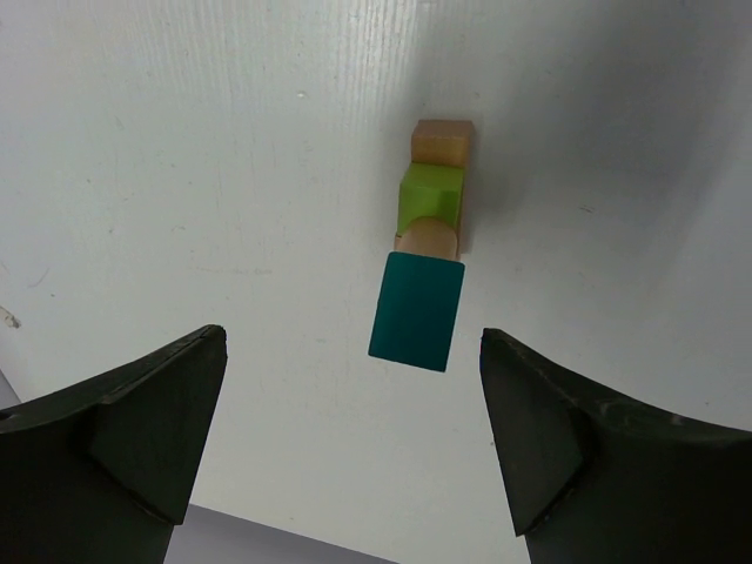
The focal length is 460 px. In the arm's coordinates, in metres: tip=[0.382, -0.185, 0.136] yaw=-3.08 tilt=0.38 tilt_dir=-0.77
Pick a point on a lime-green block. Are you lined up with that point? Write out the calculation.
Lime-green block: pixel (429, 188)
Spot straight below the gripper: (397, 235)
Offset right in the picture ≈ 0.012 m
Offset up in the picture ≈ 0.022 m
Picture right, in the arm's axes = (cos(yaw), sin(yaw)) = (cos(-3.08), sin(-3.08)) = (-0.998, -0.062)
Picture up, in the arm's axes = (-sin(yaw), cos(yaw)) = (0.062, -0.998)
Move = offset right · picture right + offset up · picture up = 0.012 · (-0.998, -0.062) + 0.022 · (0.062, -0.998) = (-0.011, -0.023) m
New position = tip + move = (0.382, -0.185) + (-0.011, -0.023) = (0.371, -0.208) m
Distance to move = √((-0.011)² + (-0.023)²) = 0.025 m
Lined up (within 0.02 m)? 0.025 ≥ 0.02, so no
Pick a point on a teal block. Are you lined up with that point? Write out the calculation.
Teal block: pixel (421, 287)
Spot straight below the gripper: (397, 235)
Offset right in the picture ≈ 0.020 m
Offset up in the picture ≈ 0.013 m, after correcting for the viewing angle (in raw pixels, the point is below the landing spot)
Picture right, in the arm's axes = (cos(yaw), sin(yaw)) = (cos(-3.08), sin(-3.08)) = (-0.998, -0.062)
Picture up, in the arm's axes = (-sin(yaw), cos(yaw)) = (0.062, -0.998)
Move = offset right · picture right + offset up · picture up = 0.020 · (-0.998, -0.062) + 0.013 · (0.062, -0.998) = (-0.019, -0.014) m
New position = tip + move = (0.382, -0.185) + (-0.019, -0.014) = (0.363, -0.199) m
Distance to move = √((-0.019)² + (-0.014)²) = 0.024 m
Lined up (within 0.02 m)? 0.024 ≥ 0.02, so no
